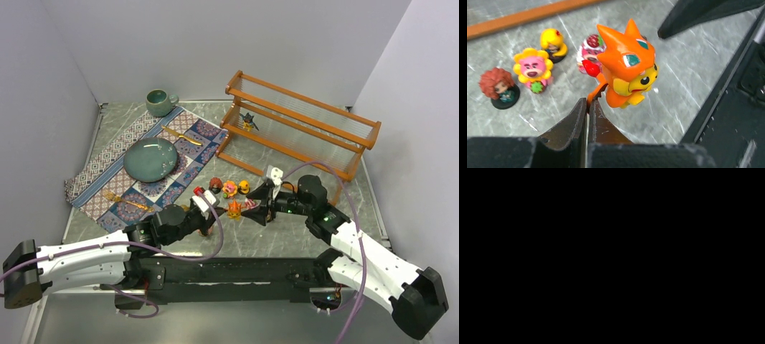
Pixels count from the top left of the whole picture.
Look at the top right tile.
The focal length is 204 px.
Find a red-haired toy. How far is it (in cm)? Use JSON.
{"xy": [499, 88], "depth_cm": 28.9}
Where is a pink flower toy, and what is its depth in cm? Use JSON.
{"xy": [532, 70], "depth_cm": 29.6}
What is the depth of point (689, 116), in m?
0.320
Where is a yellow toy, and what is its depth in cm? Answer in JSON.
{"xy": [553, 44], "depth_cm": 31.6}
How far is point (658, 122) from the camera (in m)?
0.315
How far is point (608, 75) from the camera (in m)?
0.137
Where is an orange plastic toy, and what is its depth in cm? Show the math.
Pixel: (627, 70)
Endpoints: (598, 60), (657, 67)
Size in the image = √((657 − 598)² + (67 − 60)²) = 59 px
Actual size ≈ 3.8 cm
Depth = focal length × actual size ÷ size in the image = 204 × 3.8 ÷ 59 = 13.1 cm
